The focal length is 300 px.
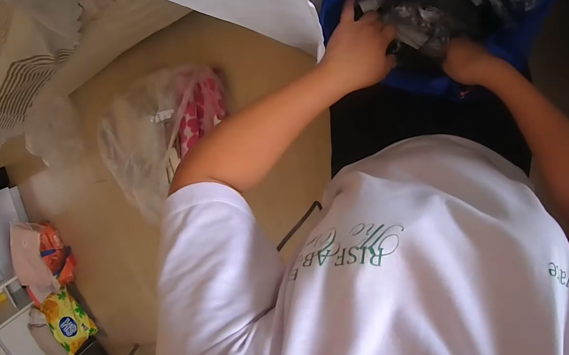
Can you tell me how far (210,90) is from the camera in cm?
72.7

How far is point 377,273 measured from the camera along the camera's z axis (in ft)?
0.581

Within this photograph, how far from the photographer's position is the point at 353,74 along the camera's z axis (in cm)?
34.4

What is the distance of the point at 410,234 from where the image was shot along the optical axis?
0.183 metres

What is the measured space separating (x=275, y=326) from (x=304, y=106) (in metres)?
0.238

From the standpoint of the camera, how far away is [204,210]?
0.267m

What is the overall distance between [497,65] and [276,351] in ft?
1.267

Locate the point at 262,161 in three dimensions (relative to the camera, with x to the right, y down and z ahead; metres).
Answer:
(-0.025, -0.018, 0.331)

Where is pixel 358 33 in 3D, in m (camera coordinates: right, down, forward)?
(0.097, -0.190, 0.345)

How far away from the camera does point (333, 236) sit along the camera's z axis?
208 mm

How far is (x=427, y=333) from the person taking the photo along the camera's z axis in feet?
0.491

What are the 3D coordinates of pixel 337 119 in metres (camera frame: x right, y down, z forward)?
(0.151, -0.167, 0.819)

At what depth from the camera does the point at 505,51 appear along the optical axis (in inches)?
10.74

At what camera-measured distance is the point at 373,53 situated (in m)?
0.347
